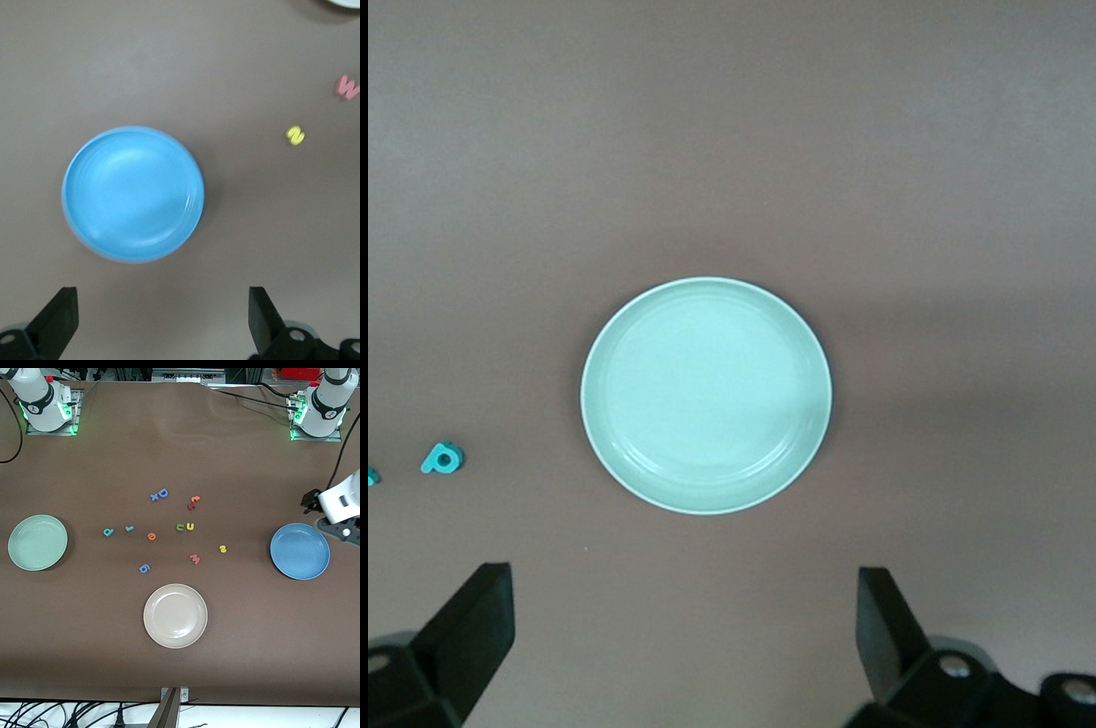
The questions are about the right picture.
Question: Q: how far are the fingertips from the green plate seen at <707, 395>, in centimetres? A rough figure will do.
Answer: 33 cm

